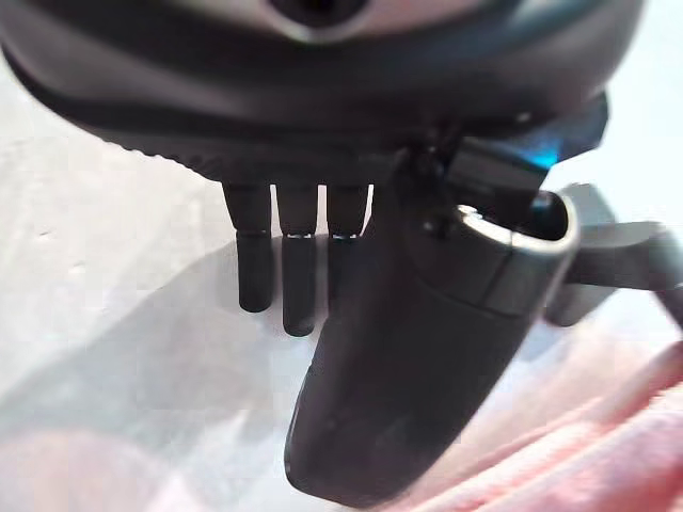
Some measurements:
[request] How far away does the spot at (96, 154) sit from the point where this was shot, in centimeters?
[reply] 17.6 cm, roughly.
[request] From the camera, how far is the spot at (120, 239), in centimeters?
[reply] That's 17.7 cm.
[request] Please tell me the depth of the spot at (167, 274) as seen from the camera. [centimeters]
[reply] Looks like 17.8 cm.
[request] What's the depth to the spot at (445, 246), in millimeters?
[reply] About 51 mm.
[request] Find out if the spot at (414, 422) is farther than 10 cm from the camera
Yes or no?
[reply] no
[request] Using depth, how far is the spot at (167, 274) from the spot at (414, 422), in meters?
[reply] Somewhere around 0.160 m.
